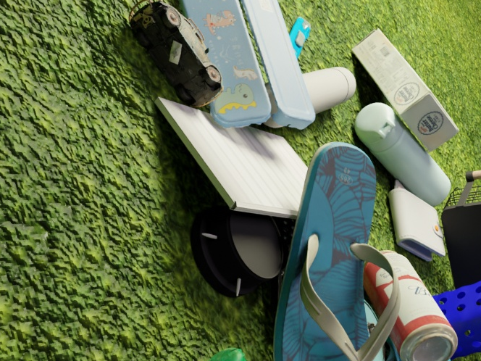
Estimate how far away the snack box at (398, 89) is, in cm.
105.3
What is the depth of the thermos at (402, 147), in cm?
104.0
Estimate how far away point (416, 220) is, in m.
1.02
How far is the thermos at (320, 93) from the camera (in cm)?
85.1
